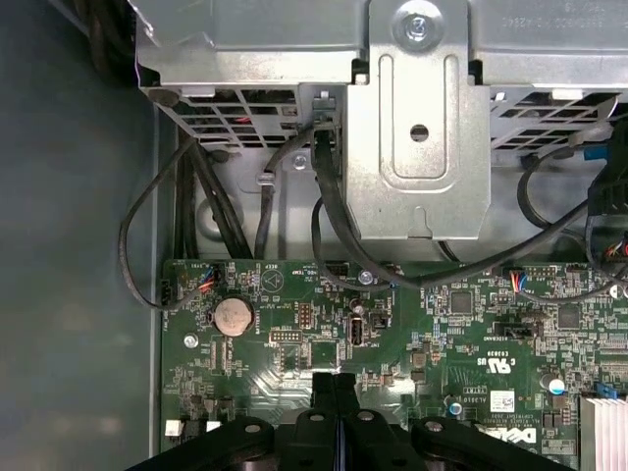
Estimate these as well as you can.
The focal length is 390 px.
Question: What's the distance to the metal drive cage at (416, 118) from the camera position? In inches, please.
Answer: 5.1 in

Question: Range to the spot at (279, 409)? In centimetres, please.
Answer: 20.9 cm

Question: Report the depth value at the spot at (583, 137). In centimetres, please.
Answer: 18.5 cm

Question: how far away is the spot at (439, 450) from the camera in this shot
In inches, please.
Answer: 4.0 in

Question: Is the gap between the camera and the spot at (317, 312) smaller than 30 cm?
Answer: Yes

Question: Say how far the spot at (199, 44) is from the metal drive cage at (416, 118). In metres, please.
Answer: 0.079 m

